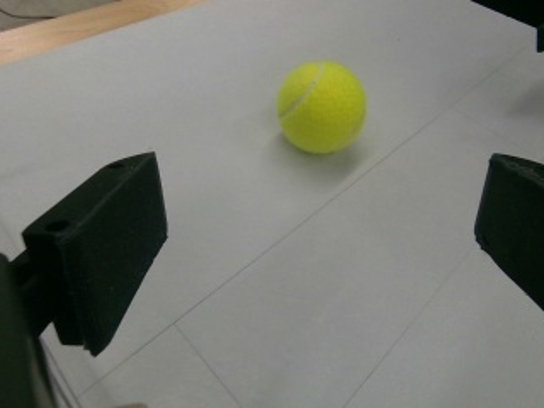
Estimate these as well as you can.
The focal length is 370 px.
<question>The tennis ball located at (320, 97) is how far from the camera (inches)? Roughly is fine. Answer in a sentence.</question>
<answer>The tennis ball located at (320, 97) has a depth from the camera of 10 inches.</answer>
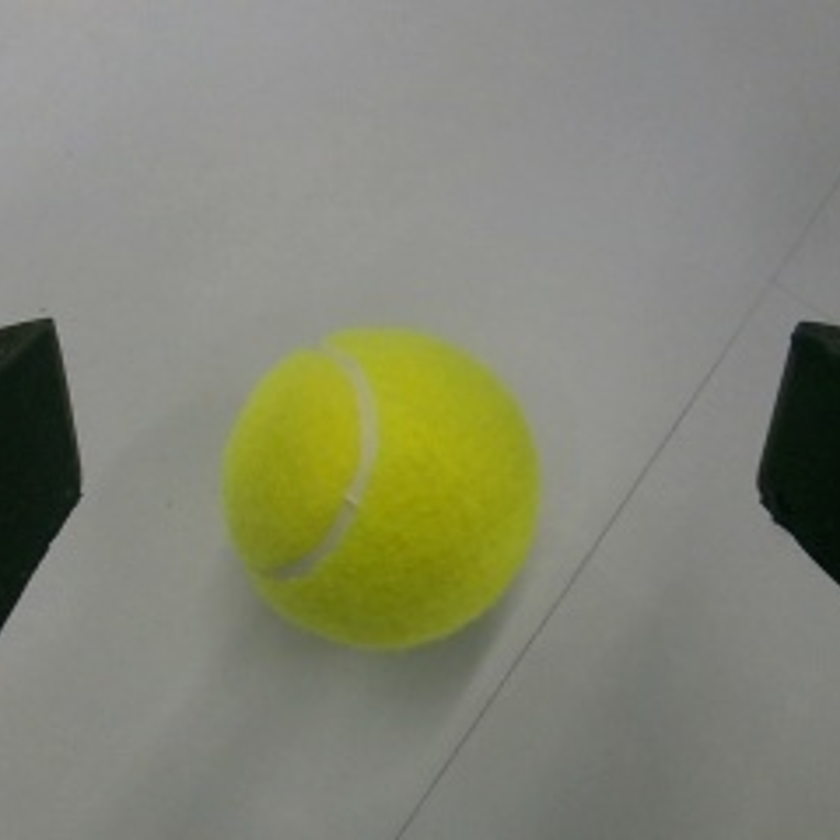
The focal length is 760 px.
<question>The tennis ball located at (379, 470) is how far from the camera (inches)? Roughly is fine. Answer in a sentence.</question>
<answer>The tennis ball located at (379, 470) has a depth from the camera of 5 inches.</answer>
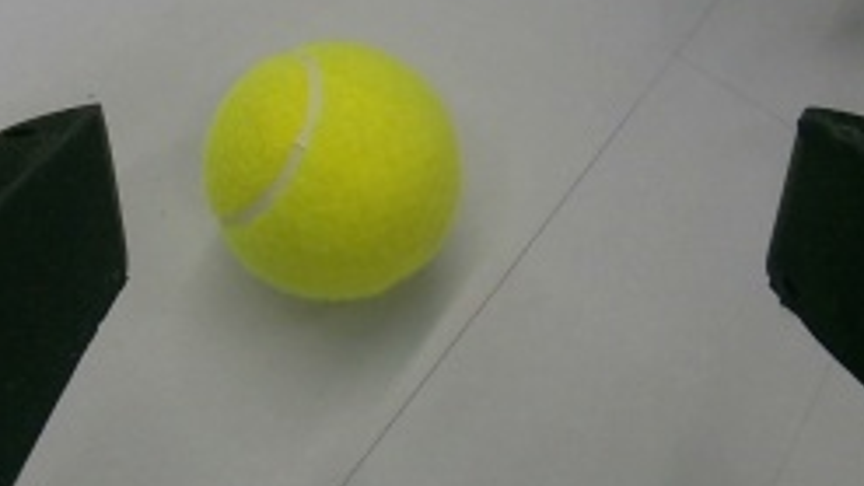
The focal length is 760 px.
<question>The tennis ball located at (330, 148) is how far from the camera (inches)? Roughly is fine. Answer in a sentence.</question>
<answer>The tennis ball located at (330, 148) has a depth from the camera of 7 inches.</answer>
